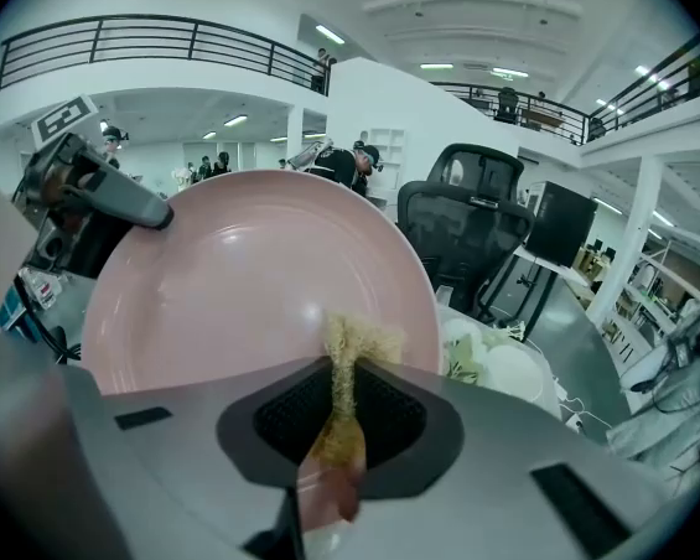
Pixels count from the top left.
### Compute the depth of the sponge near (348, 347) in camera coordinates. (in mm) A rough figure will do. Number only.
107

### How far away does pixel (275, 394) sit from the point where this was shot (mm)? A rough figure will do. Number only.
64

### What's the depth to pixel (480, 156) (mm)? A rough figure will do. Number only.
425

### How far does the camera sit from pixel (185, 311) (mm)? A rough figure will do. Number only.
124

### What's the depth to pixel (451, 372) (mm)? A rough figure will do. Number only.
238

